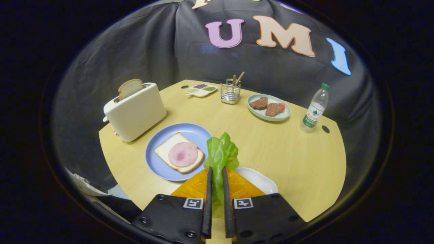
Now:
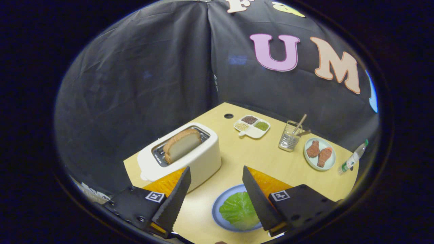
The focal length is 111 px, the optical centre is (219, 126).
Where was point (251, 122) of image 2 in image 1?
[200, 87]
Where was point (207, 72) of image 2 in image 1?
[171, 57]
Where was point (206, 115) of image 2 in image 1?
[166, 89]
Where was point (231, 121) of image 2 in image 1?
[185, 89]
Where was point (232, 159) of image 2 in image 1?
[177, 111]
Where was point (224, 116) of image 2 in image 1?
[181, 87]
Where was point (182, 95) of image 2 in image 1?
[149, 77]
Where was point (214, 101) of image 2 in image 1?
[177, 80]
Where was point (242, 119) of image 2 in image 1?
[194, 86]
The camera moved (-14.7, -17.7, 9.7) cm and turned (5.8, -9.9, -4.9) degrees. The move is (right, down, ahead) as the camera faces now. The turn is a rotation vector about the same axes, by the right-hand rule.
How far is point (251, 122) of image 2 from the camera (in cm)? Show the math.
In image 1: (200, 87)
Lens distortion: too large to triangulate
Depth by eye ≈ 56.5 cm
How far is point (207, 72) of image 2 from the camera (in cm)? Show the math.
In image 1: (171, 57)
Lens distortion: too large to triangulate
Depth by eye ≈ 80.1 cm
